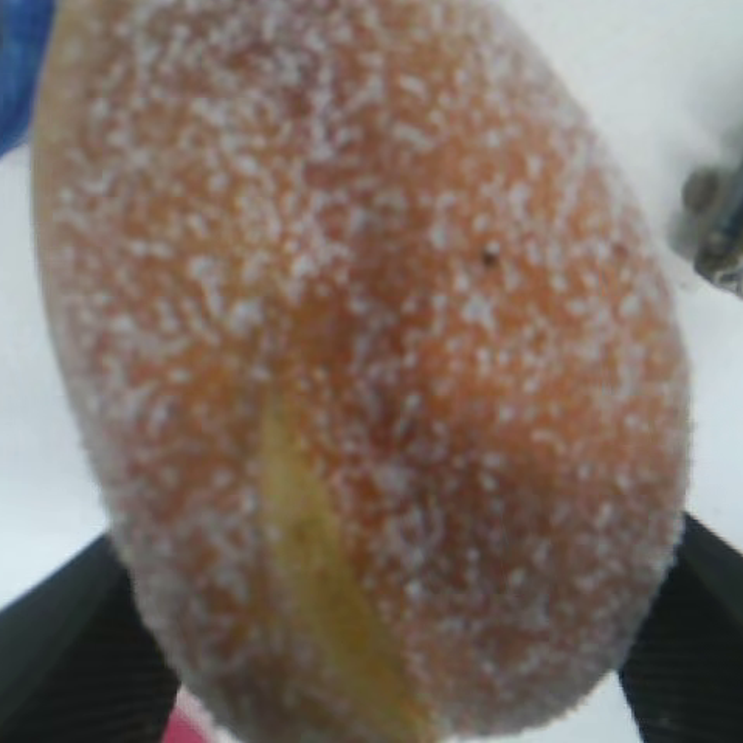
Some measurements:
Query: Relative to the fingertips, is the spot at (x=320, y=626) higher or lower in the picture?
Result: In the picture, the spot at (x=320, y=626) appears lower than the fingertips.
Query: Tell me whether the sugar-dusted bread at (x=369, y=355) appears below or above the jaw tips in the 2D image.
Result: The sugar-dusted bread at (x=369, y=355) appears above the jaw tips in the 2D image.
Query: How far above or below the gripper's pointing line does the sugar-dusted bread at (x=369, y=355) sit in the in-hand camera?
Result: You need 1.7 inches up.
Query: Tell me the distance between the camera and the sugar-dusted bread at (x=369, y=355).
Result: 2.7 inches, roughly.
